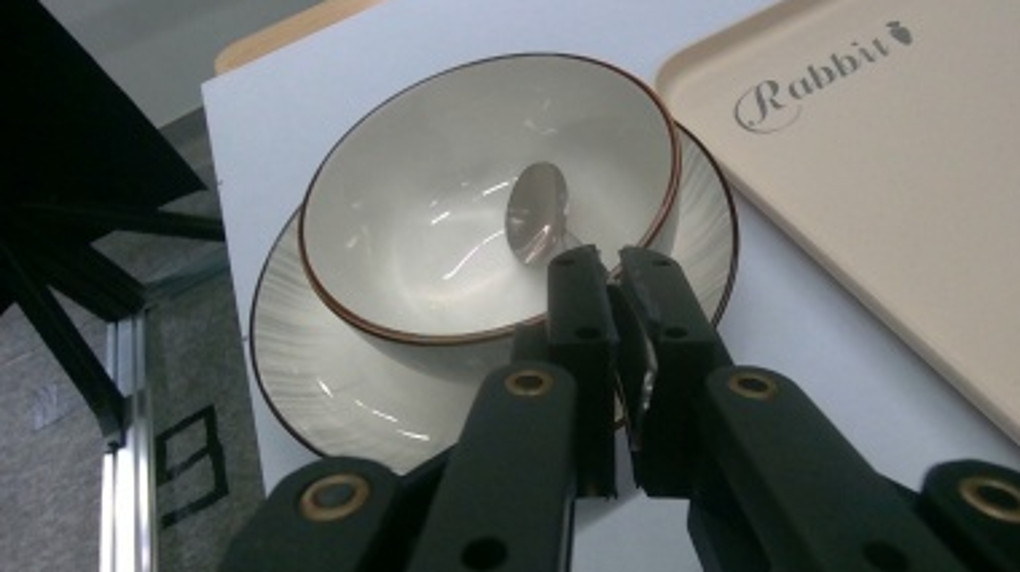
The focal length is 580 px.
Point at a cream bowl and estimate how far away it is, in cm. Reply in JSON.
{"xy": [412, 267], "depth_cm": 21.1}
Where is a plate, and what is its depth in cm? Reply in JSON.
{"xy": [374, 406], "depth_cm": 20.2}
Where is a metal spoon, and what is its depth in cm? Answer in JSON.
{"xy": [538, 237], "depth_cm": 20.7}
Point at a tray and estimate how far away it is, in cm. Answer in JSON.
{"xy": [913, 119], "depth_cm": 24.3}
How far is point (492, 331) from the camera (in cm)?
13.5
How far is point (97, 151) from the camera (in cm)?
106.1
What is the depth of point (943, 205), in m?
0.22
